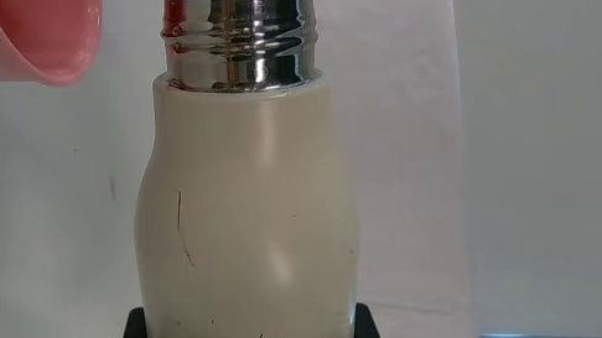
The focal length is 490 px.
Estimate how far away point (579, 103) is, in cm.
64.6
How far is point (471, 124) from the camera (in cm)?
68.0
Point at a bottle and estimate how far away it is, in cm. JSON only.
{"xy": [247, 235], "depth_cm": 11.9}
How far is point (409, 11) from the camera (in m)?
0.547
